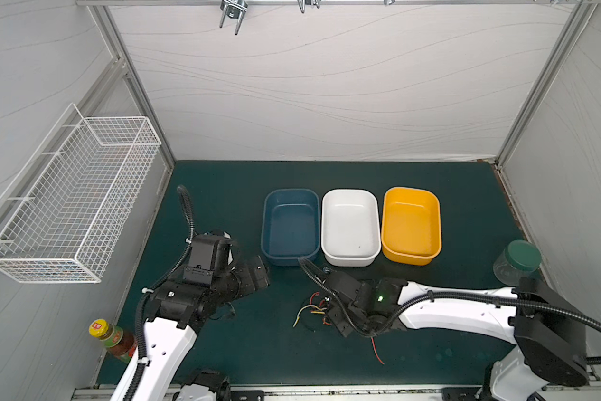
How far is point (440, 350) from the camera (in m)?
0.833
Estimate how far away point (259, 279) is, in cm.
69.7
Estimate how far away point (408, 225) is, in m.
1.065
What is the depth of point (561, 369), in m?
0.427
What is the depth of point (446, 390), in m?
0.768
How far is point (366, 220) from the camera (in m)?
1.069
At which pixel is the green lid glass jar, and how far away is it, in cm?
(516, 262), 86.7 cm
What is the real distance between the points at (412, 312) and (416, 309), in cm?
1.1
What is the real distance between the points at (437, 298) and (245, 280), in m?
0.359
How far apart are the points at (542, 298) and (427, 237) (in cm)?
57.1
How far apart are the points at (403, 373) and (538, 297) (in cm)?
45.6
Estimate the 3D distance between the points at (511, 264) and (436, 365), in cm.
31.3
